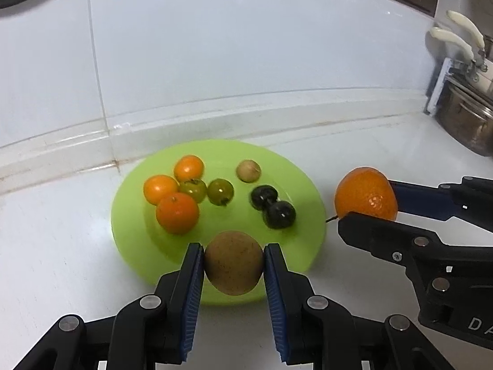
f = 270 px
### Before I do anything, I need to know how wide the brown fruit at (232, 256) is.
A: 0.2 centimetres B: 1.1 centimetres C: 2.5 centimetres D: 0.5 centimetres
C

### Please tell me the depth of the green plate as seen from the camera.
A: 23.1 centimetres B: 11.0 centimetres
A

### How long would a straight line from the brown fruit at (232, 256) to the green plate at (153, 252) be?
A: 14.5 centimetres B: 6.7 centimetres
A

